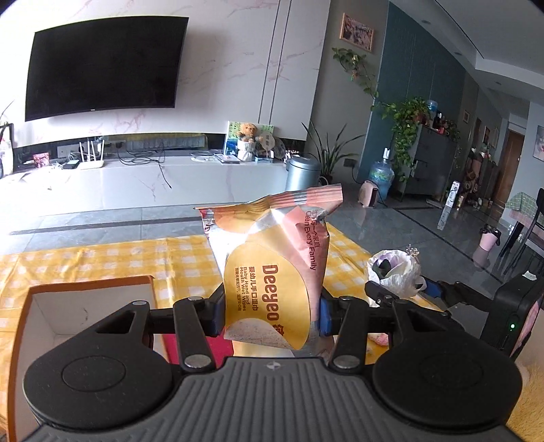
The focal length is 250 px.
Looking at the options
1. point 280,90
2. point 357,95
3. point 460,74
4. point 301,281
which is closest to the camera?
point 301,281

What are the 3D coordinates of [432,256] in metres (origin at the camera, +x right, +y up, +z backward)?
(1.200, -0.221, -1.635)

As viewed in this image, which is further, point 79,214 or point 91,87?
point 79,214

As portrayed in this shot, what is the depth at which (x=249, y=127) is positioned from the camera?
1.813m

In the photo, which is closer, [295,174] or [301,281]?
[301,281]

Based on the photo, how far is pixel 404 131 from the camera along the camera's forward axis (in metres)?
2.356

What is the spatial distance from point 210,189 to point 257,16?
1406mm

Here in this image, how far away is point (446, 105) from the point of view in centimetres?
263.9

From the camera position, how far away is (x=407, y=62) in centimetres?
210.2

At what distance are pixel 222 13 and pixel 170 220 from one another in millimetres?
1549

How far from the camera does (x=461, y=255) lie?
1718 mm

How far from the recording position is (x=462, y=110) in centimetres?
284.7

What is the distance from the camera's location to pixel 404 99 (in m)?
2.319

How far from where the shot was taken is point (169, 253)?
21.78 inches

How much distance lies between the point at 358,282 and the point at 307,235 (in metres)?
0.513

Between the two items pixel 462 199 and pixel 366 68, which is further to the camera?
pixel 462 199

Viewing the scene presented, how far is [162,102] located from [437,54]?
3254mm

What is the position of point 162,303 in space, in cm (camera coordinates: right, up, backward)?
(-19.9, -13.8, -41.3)

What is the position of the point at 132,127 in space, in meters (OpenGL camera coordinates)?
(-1.003, 0.706, -1.507)

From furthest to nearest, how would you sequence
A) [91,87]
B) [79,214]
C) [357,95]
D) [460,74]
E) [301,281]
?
1. [460,74]
2. [357,95]
3. [79,214]
4. [91,87]
5. [301,281]

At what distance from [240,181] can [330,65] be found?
132.4 centimetres

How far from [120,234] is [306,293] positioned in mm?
1459

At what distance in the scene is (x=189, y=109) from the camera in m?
1.634
